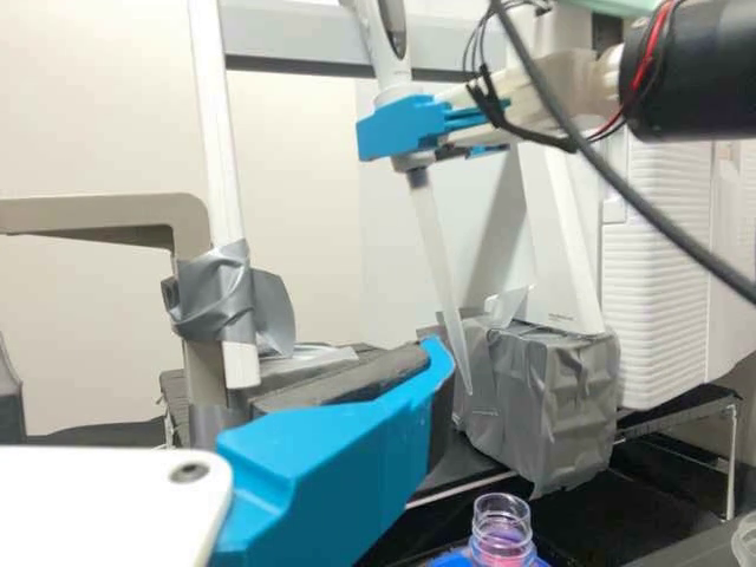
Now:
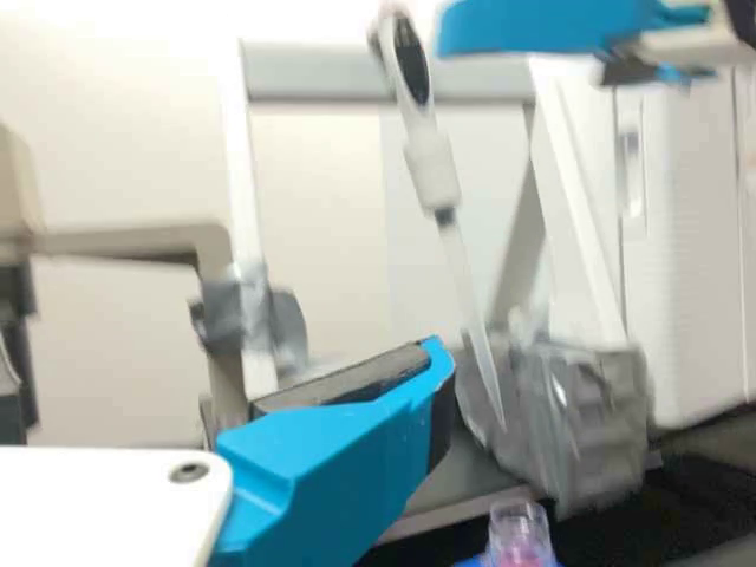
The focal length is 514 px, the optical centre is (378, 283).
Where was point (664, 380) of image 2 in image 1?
[635, 365]
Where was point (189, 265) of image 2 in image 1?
[161, 241]
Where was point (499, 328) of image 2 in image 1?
[474, 309]
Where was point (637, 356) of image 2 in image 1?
[612, 342]
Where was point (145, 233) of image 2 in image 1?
[113, 205]
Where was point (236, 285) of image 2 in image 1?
[216, 265]
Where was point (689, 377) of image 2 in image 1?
[658, 361]
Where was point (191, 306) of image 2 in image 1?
[163, 285]
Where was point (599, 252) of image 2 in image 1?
[581, 237]
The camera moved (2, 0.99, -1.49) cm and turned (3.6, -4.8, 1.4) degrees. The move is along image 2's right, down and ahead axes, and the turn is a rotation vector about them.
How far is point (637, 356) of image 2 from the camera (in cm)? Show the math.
In image 1: (612, 342)
Lens distortion: small
With the camera's turn undone = (612, 342) rotated by (-3.6, 4.8, -1.4) degrees = (671, 372)
Shift in x = 671 − 637 = 34 px
Pixels from centre = 671 − 378 = 293 px
Depth = (focal length × move right − pixels from centre × move ahead) / shift = (514 × 2 − 293 × (-1.49)) / 34 = (1028 − (-436.57)) / 34 = 1464.57 / 34 = 43.1 cm
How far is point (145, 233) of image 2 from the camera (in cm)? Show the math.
In image 1: (113, 205)
Lens distortion: small
With the camera's turn undone = (113, 205) rotated by (-3.6, 4.8, -1.4) degrees = (166, 246)
Shift in x = 166 − 145 = 21 px
Pixels from centre = 166 − 378 = -212 px
Depth = (focal length × move right − pixels from centre × move ahead) / shift = (514 × 2 − (-212) × (-1.49)) / 21 = (1028 − 315.88) / 21 = 712.12 / 21 = 33.9 cm
